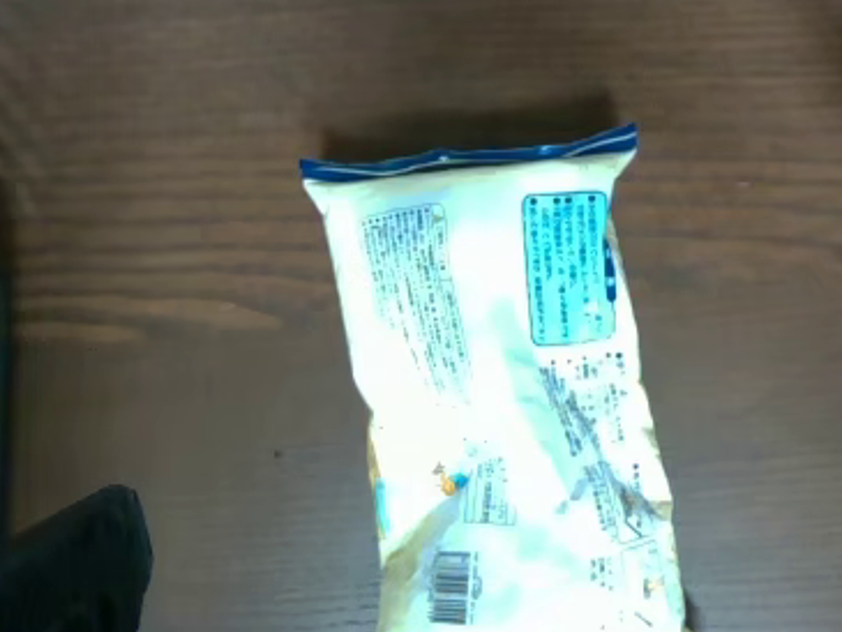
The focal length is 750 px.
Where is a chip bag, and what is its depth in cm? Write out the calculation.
Location: (487, 314)
Edge pixels: (370, 438), (647, 401)
Apparent size = sqrt((647 - 370)**2 + (438 - 401)**2) = 279 px
Actual size ~ 10.8 cm
Distance = focal length * actual size / apparent size = 750 * 10.8 / 279 = 29.0 cm
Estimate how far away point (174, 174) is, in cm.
32.9
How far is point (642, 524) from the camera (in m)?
0.277
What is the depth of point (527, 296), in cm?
28.9
